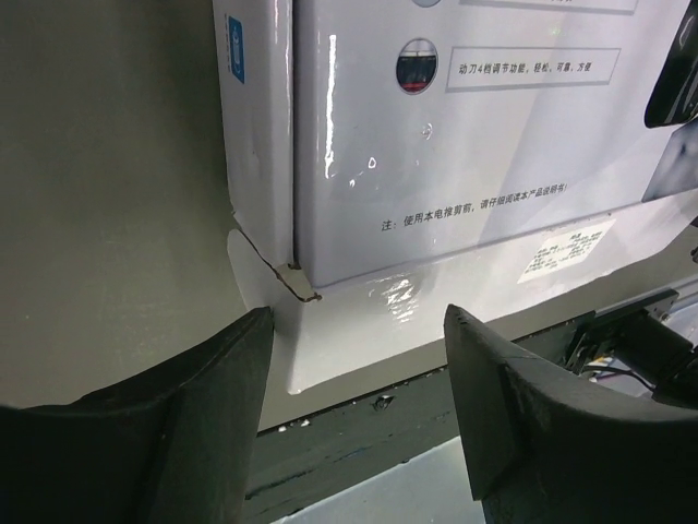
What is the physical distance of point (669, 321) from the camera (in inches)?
23.51

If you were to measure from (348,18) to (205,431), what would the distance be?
0.300 ft

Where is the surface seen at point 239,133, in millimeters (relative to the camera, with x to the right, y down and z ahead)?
(-36, -41, 134)

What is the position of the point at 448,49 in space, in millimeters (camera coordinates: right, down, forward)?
(24, -54, 108)

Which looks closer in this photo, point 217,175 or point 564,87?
point 564,87

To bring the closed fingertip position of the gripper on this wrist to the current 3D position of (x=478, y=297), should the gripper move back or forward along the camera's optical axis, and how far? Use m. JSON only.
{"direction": "forward", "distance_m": 0.030}

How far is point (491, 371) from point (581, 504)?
0.034 m

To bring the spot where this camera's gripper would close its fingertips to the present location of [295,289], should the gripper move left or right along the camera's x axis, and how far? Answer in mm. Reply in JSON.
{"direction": "left", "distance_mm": 19}

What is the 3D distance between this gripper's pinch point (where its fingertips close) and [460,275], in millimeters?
44

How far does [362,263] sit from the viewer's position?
0.132 m

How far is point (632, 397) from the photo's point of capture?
70mm

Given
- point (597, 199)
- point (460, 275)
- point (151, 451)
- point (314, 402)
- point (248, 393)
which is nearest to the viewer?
point (151, 451)

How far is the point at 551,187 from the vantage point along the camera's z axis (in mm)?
161

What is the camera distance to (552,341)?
17.14 inches

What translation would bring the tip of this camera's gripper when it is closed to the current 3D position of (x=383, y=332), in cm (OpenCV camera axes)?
(1.0, 0.7, 1.0)

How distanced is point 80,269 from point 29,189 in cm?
3.5

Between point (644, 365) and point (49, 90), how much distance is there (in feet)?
1.828

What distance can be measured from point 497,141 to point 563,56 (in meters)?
0.031

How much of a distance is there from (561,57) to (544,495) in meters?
0.121

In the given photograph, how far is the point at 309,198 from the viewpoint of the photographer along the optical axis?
11.5cm

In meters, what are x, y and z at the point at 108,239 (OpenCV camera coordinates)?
(-0.095, -0.009, 0.162)

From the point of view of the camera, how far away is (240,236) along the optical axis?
0.166 m

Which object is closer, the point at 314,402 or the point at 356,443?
the point at 314,402

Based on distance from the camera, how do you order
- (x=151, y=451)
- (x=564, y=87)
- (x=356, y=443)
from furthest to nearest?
(x=356, y=443) → (x=564, y=87) → (x=151, y=451)

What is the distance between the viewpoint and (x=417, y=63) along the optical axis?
0.348 feet

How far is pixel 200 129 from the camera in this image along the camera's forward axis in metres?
0.157

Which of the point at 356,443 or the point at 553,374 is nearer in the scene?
the point at 553,374
